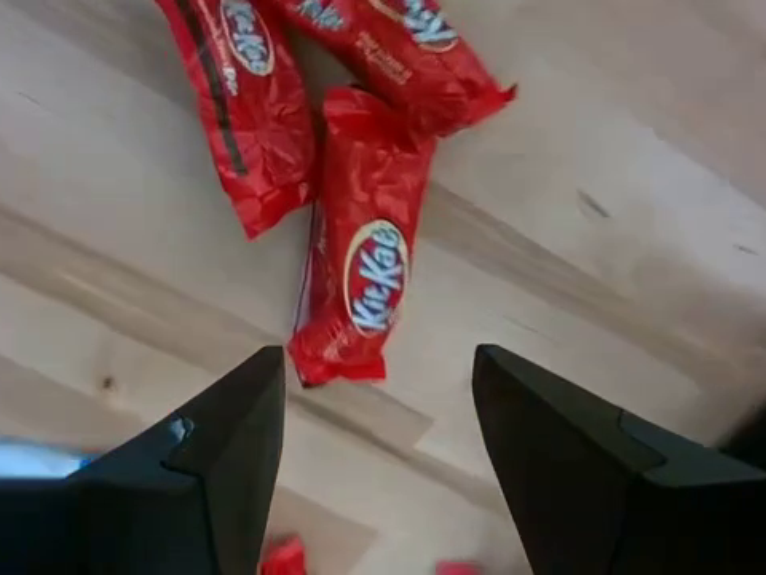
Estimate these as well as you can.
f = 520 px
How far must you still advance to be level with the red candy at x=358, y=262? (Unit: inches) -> About 1.6 inches along the axis.
